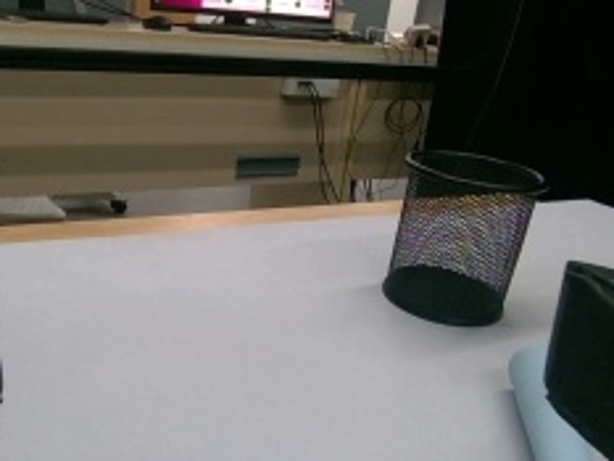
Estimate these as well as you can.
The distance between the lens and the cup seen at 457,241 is 38.0 cm.
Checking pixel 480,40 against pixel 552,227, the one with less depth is pixel 552,227.
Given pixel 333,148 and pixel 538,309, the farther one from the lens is pixel 333,148.
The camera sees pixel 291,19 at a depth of 193.4 cm.
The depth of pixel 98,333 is 32.0 cm.
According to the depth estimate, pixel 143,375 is 28.9 cm from the camera.
